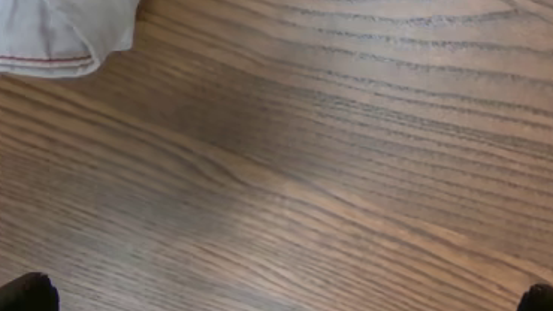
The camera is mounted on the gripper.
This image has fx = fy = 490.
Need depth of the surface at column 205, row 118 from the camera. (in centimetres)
24.3 centimeters.

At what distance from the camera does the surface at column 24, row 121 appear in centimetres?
24.0 centimeters.

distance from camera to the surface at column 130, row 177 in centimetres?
25.0 centimeters.

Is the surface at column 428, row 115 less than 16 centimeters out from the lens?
No.

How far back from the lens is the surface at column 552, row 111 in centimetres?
24.8 centimeters.

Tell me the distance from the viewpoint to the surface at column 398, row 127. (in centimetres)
24.8 centimeters.

